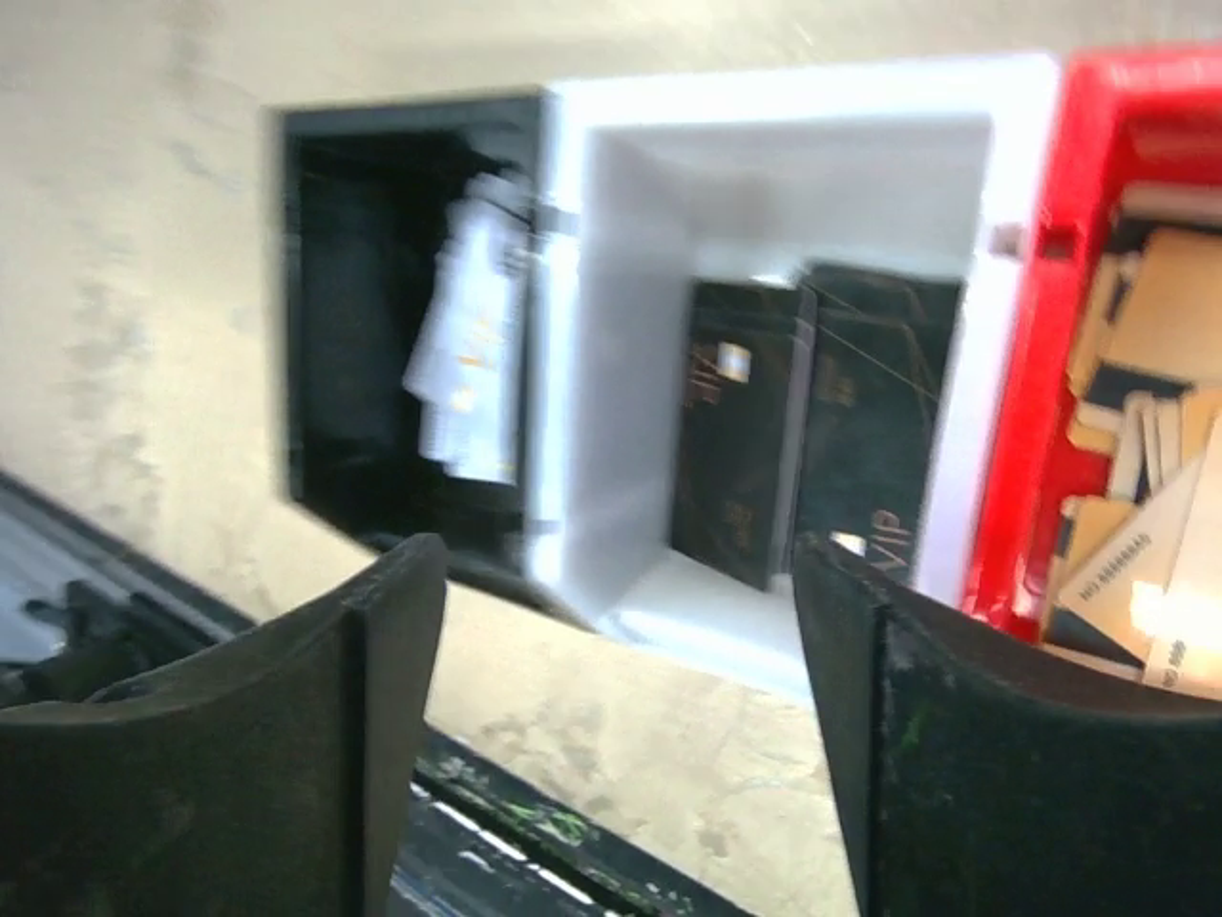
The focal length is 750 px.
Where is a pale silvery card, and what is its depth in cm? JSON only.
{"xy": [468, 333], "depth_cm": 30.3}
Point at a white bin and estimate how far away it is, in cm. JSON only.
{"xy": [764, 146], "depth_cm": 19.7}
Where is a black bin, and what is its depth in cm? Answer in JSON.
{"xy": [382, 134], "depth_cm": 23.9}
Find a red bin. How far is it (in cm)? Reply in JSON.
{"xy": [1079, 230], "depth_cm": 14.6}
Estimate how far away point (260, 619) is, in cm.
45.1
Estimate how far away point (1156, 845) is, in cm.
5.3
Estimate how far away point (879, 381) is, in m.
0.23
